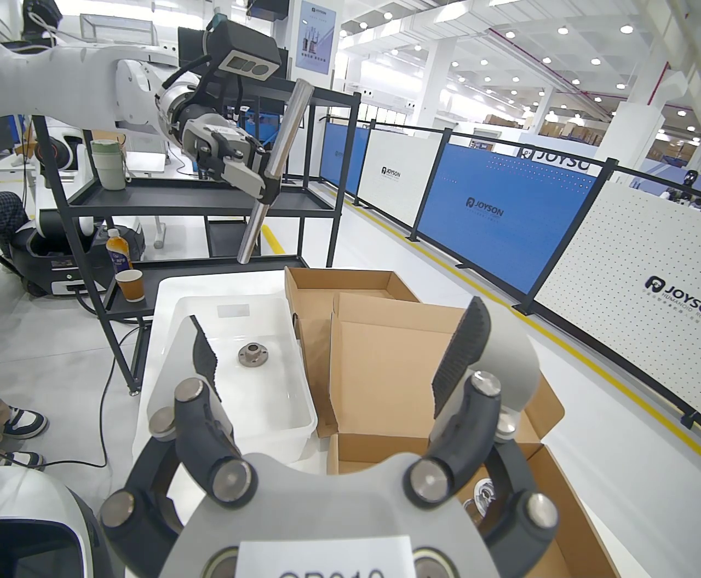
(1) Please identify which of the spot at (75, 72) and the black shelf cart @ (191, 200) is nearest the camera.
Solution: Should be the spot at (75, 72).
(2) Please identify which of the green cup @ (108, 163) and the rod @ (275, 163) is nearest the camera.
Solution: Should be the rod.
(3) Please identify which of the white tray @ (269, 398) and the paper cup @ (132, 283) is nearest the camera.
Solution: Should be the white tray.
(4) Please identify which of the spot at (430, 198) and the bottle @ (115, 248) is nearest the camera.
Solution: Should be the bottle @ (115, 248).
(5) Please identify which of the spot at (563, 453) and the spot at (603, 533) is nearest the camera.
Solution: Should be the spot at (603, 533).
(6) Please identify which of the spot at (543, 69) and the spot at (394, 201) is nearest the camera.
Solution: Should be the spot at (394, 201).
